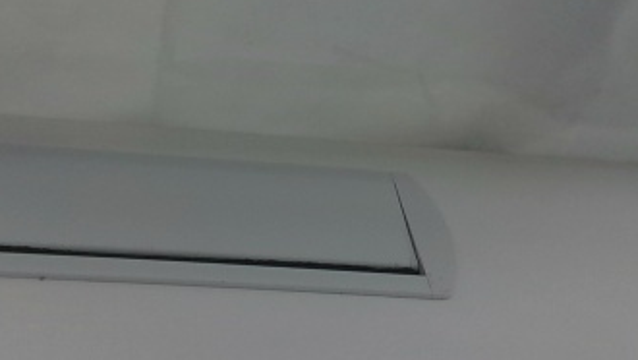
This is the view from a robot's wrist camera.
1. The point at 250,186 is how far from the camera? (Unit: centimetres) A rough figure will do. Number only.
49
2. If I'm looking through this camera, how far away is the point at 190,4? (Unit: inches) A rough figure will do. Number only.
20
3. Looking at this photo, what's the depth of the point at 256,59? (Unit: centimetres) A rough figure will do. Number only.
53
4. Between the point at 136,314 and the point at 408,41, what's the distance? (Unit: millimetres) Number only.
245
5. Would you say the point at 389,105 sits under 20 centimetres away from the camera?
no
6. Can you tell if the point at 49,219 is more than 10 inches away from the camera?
yes
